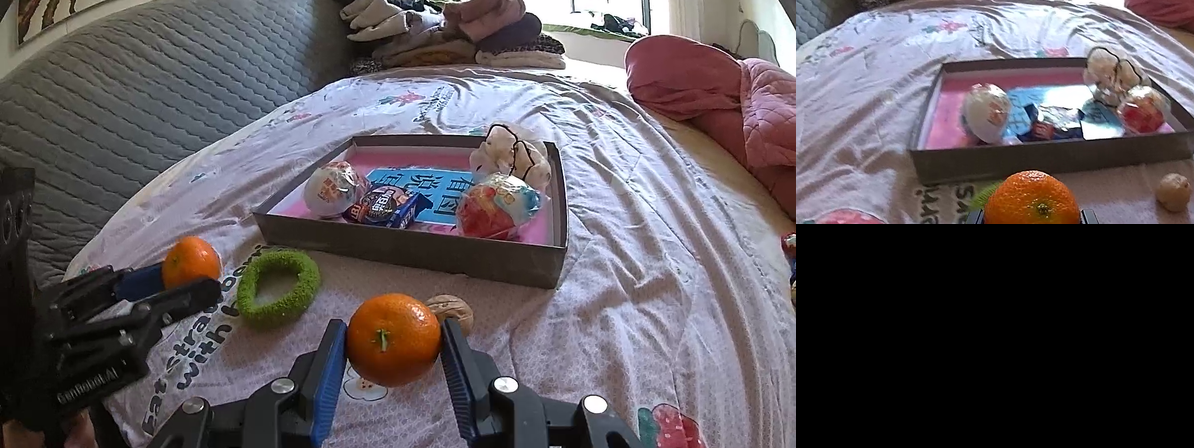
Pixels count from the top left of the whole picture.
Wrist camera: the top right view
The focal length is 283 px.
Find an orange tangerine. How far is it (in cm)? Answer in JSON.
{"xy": [1032, 219], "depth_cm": 10.0}
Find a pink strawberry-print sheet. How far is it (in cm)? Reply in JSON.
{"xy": [834, 151], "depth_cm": 26.5}
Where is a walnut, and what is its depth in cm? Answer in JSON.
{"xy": [1174, 192], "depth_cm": 21.4}
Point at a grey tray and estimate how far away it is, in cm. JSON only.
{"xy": [1053, 161], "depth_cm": 25.3}
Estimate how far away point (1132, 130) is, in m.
0.282
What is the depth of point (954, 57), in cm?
48.7
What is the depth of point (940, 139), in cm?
29.2
